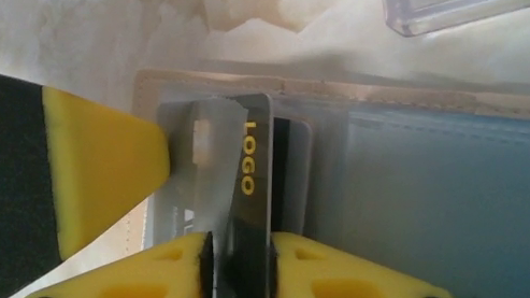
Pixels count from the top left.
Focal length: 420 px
> Is the grey card near <255, 142> more than 1 centimeter off the line the gripper points along?
yes
> Is it more than 10 centimeters in a straight line from the gripper's fingertips to the card holder near <216, 80>?
no
> In comparison to the grey card near <255, 142>, how is the card holder near <216, 80> placed relative to the camera: farther or closer?
farther
